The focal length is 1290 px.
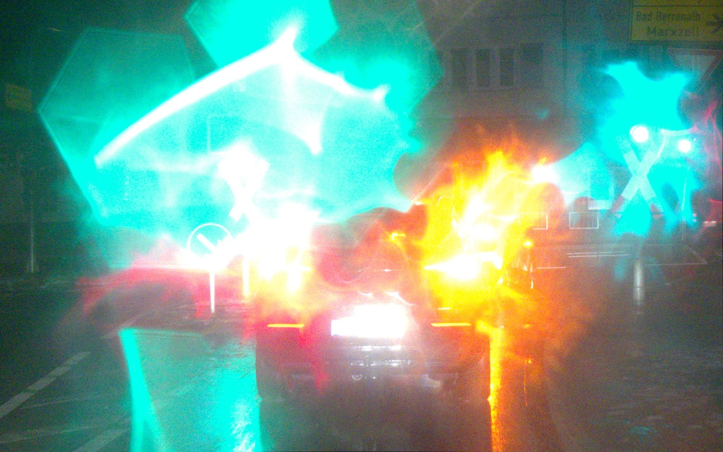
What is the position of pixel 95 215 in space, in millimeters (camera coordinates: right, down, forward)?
(-8509, -182, 41670)

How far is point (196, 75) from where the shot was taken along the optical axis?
4260cm

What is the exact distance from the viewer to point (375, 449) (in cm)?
915

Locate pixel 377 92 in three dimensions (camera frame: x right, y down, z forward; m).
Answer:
(0.59, -4.13, 41.62)

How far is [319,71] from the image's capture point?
41.9 metres

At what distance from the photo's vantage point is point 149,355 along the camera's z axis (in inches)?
506

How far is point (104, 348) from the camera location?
1330 cm

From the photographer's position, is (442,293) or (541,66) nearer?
(442,293)

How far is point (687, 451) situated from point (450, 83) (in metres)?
34.5

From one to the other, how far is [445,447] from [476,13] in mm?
33362

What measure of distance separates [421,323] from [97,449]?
2.45m

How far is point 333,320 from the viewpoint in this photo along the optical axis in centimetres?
916

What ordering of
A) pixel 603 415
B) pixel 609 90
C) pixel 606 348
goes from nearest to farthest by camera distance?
pixel 603 415
pixel 606 348
pixel 609 90

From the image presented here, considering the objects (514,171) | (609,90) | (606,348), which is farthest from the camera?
(514,171)

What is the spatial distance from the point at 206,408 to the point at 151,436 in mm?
1007

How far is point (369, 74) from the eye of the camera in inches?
1639

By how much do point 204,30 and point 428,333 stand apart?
113 feet

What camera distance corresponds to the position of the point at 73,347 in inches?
541

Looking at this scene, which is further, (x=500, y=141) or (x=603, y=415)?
(x=500, y=141)

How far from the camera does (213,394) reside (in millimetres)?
10234

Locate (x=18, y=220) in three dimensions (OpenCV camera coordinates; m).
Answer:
(-11.14, -0.02, 42.22)

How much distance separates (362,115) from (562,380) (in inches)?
1248

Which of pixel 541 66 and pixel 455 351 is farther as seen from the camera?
pixel 541 66
